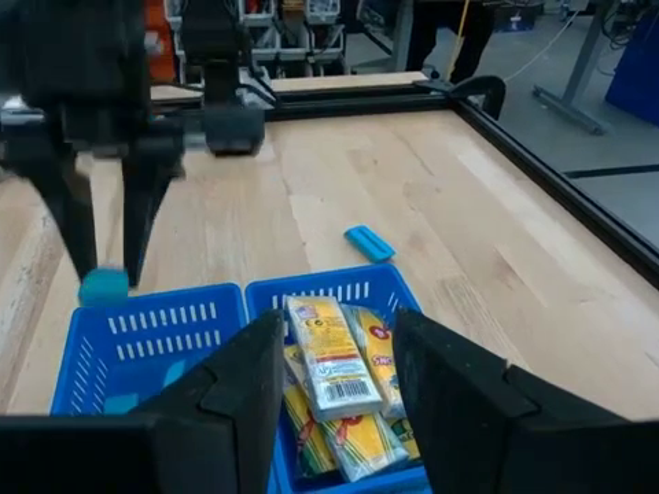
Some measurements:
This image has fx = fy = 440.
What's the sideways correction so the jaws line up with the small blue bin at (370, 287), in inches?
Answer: 1.9 to the right
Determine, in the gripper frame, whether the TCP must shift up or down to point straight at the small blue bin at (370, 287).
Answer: down
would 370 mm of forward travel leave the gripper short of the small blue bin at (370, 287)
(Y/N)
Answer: N
